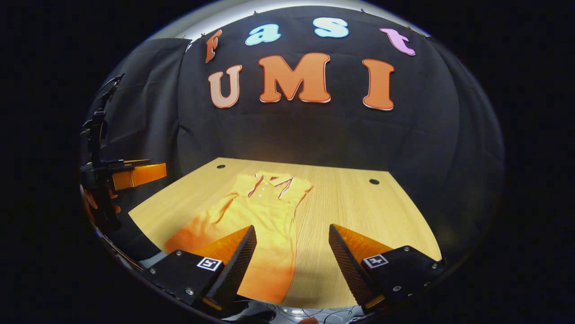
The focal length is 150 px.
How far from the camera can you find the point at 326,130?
670 millimetres

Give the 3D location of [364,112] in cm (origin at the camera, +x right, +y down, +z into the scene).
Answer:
(36.0, -28.3, 56.8)

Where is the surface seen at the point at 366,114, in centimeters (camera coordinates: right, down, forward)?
(36.8, -27.2, 57.1)

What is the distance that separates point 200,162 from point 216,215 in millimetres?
675

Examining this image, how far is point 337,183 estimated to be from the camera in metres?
0.594

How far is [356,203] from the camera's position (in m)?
0.449

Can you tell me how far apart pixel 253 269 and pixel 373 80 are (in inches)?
33.92

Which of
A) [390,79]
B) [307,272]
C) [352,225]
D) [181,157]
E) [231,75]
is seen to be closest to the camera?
[307,272]

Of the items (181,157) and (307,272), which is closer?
(307,272)

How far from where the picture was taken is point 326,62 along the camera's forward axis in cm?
47.9

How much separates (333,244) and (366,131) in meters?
0.662

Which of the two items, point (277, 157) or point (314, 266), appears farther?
point (277, 157)

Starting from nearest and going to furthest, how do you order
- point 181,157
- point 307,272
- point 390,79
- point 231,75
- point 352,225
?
point 307,272
point 352,225
point 390,79
point 231,75
point 181,157

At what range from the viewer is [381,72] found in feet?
1.390

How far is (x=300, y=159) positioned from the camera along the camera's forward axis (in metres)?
0.798

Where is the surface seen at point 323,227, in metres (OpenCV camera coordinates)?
(0.096, 0.188, 0.353)

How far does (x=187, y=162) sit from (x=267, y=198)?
2.330 ft

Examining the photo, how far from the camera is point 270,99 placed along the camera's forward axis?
651 mm

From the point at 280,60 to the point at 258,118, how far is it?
1.219 feet

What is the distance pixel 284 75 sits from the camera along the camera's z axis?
0.565 m

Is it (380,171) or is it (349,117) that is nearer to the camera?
(349,117)

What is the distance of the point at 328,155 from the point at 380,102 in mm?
420

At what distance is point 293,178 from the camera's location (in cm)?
59.9
